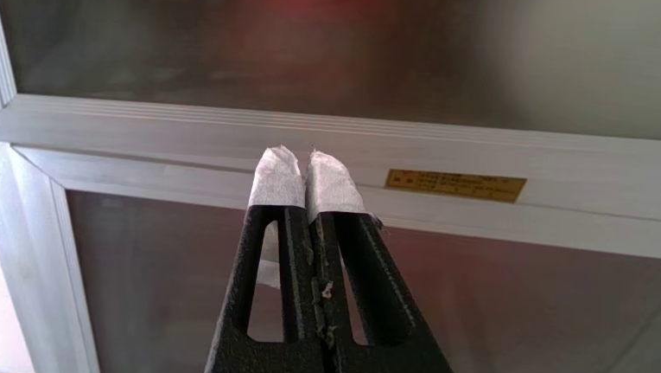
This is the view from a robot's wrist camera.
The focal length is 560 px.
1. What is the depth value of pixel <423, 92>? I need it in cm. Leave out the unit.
38.8
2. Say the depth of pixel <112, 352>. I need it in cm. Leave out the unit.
56.3
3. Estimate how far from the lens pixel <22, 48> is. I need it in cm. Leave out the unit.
36.1
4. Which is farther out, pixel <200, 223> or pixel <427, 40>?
pixel <200, 223>
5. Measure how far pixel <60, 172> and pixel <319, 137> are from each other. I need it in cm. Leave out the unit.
19.3
